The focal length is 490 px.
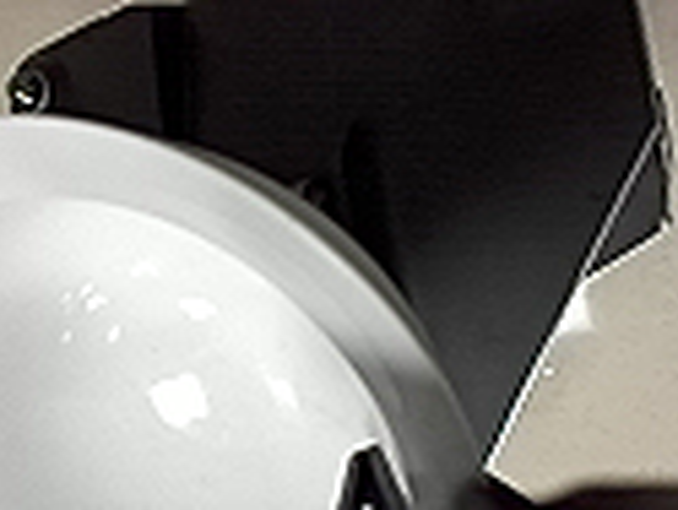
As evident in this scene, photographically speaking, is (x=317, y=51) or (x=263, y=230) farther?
(x=317, y=51)

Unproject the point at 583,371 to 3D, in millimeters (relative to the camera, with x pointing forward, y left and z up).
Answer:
(639, -317, -152)

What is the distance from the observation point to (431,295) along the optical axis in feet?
1.255

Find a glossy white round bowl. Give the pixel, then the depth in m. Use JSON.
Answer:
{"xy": [122, 328], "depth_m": 0.153}

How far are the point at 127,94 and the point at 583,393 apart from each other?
25.84 inches

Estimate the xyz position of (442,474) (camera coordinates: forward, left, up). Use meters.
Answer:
(0.116, -0.024, -0.052)

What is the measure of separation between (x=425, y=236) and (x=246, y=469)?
26.5 cm

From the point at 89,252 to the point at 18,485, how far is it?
85mm

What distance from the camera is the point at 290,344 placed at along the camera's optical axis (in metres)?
0.142

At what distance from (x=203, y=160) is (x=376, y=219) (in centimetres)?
29.2

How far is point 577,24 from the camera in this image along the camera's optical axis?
352mm

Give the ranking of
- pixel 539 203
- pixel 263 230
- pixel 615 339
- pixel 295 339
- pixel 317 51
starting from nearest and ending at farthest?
pixel 263 230 → pixel 295 339 → pixel 539 203 → pixel 317 51 → pixel 615 339

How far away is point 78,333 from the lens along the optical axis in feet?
0.504

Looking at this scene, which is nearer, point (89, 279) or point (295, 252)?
point (295, 252)

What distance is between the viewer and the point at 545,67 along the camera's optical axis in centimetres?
35.9

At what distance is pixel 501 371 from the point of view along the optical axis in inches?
14.15

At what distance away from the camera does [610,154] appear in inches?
13.53

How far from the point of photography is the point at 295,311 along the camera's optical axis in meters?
0.136
